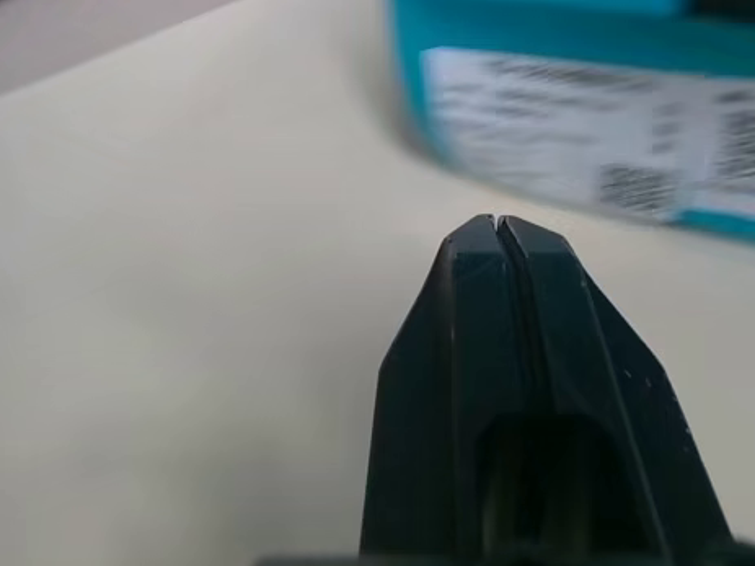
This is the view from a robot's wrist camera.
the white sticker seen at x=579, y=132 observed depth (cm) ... 13.1
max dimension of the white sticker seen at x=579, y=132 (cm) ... 5.4
